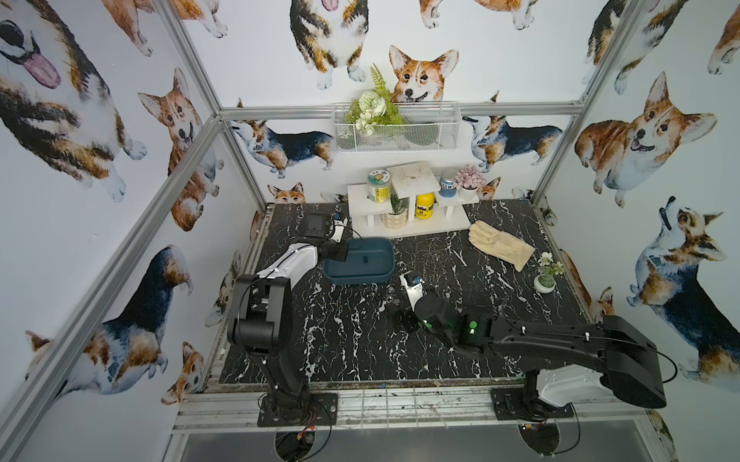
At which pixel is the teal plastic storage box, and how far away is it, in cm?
(372, 261), 105.4 cm
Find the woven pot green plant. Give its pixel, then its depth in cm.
(397, 219), 108.1 cm
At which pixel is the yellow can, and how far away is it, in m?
(425, 202), 1.095 m
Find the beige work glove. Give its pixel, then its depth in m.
(509, 248), 1.084 m
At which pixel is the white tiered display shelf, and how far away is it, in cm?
(416, 203), 109.8 cm
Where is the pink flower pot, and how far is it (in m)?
(468, 181), 0.946 m
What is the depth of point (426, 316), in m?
0.576
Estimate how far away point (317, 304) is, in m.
0.947
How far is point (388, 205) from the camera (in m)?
1.015
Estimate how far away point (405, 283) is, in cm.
68.8
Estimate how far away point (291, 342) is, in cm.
86.2
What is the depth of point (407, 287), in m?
0.685
